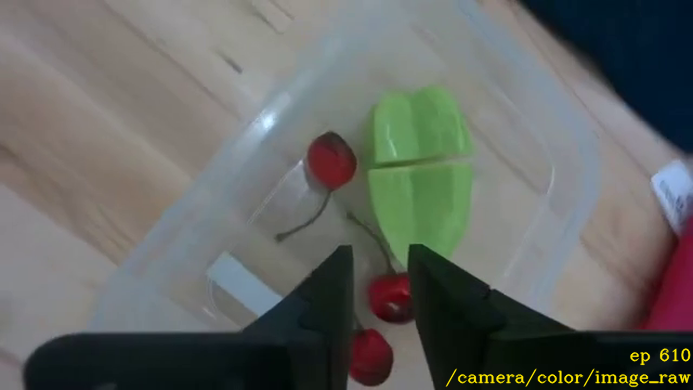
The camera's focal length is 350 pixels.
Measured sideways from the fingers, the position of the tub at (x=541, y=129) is 0.105 m right.
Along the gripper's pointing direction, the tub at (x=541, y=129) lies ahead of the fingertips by 0.112 m.
